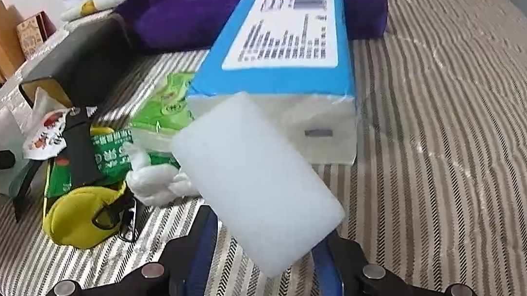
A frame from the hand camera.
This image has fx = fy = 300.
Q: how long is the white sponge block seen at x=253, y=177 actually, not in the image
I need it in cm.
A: The longest measurement of the white sponge block seen at x=253, y=177 is around 5.6cm.
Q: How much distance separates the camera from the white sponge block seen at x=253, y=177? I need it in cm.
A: The white sponge block seen at x=253, y=177 lies at roughly 9.3cm from the camera.
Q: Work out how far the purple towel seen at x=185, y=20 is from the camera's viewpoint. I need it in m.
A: From the viewpoint of this photo, the purple towel seen at x=185, y=20 is 0.287m away.
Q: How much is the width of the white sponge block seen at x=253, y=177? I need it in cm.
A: From the image, the width of the white sponge block seen at x=253, y=177 is estimated at 3.3cm.
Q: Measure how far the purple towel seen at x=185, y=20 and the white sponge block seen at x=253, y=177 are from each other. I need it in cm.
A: Going straight from the purple towel seen at x=185, y=20 to the white sponge block seen at x=253, y=177 covers 24.9cm.
